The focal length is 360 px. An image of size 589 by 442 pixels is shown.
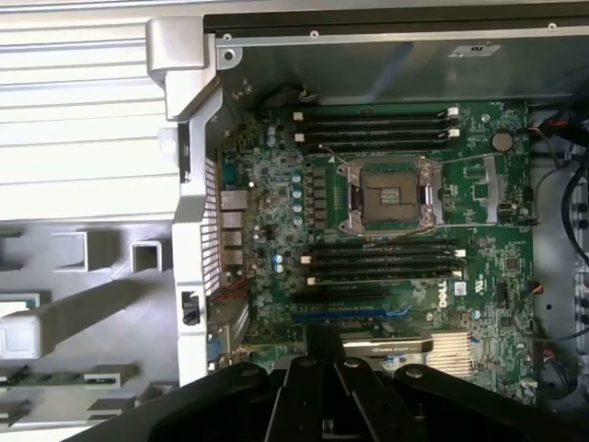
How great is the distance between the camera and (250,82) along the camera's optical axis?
278 millimetres

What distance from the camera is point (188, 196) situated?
0.221 metres

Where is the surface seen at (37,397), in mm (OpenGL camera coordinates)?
(-263, -176, -367)

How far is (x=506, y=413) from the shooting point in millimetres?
81

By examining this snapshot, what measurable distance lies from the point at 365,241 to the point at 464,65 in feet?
0.569

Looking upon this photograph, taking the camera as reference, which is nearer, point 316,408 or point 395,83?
point 316,408

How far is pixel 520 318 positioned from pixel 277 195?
10.86 inches

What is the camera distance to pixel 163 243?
34.7 cm

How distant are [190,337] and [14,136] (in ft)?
1.067

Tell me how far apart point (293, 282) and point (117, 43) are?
30.8 cm

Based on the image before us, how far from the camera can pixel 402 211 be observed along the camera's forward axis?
0.356m

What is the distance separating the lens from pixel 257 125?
1.184ft

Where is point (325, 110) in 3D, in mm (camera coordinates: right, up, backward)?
(31, 115, -360)

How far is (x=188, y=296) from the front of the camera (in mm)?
207

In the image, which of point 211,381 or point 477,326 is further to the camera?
point 477,326

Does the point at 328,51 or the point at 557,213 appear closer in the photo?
the point at 328,51

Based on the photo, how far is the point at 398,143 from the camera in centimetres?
36.0

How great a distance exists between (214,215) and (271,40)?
0.153m

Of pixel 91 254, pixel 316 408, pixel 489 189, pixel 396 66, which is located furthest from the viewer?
pixel 489 189

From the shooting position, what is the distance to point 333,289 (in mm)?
360

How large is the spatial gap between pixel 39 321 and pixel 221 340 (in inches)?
4.68

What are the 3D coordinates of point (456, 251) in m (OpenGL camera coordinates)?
(0.156, -0.026, -0.348)

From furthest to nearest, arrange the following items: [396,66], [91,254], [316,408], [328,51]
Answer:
[91,254]
[396,66]
[328,51]
[316,408]
